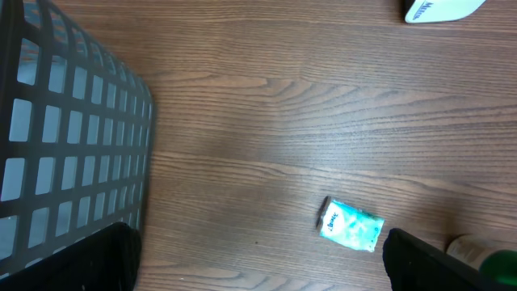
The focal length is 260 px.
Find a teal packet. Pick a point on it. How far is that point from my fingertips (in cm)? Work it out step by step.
Where the fingertips would meet: pixel (257, 239), depth ≈ 9.5 cm
Teal packet: pixel (350, 226), depth ≈ 34.3 cm
Ahead = object depth - fingertip depth = 34.3 - 9.5 = 24.8 cm
Right of the fingertips ≈ 12.0 cm
Down from the fingertips ≈ 7.1 cm
Distance = √(ahead² + right² + down²) = √(24.8² + 12.0² + 7.1²) = 28.5 cm
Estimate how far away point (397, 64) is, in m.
0.373
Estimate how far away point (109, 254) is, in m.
0.082
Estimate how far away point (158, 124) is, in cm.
39.7
